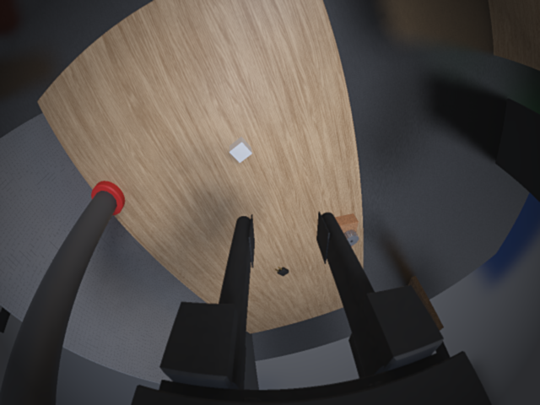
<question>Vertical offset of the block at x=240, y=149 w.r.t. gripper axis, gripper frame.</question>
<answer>Up by 0.001 m</answer>
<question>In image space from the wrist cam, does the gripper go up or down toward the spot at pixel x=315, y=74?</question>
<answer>Up</answer>
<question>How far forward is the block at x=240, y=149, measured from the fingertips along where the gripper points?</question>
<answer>0.272 m</answer>
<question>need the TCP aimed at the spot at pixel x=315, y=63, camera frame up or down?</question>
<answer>Up</answer>
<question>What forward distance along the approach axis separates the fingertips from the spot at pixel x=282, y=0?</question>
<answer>0.249 m</answer>
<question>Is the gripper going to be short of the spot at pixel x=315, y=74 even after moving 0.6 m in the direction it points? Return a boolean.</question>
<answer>False</answer>
